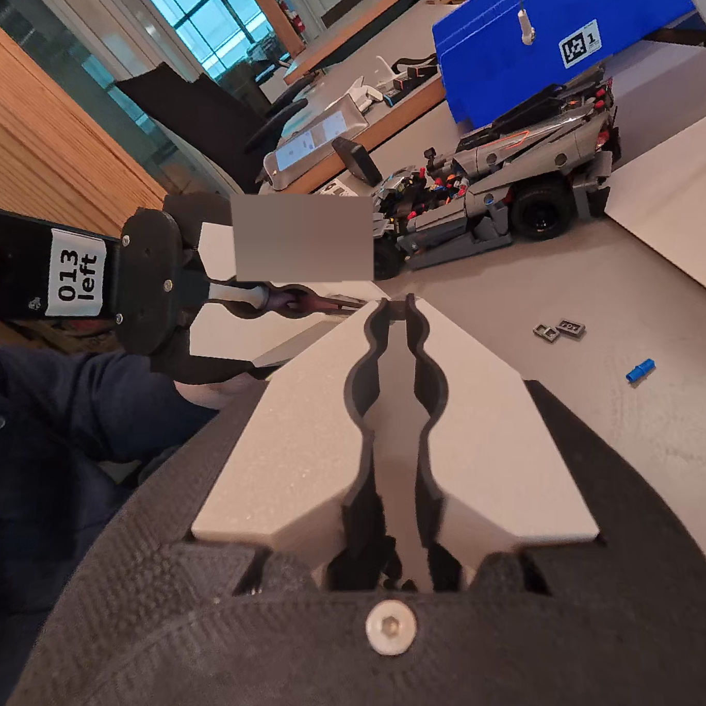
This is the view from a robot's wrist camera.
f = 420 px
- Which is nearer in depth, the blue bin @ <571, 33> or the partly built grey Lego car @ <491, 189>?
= partly built grey Lego car
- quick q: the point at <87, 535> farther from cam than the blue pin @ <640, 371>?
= yes
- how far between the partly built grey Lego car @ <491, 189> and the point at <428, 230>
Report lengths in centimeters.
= 6.2
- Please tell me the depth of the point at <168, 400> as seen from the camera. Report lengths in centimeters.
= 41.9
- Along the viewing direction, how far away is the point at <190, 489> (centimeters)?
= 7.4
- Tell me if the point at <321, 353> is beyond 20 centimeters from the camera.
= no
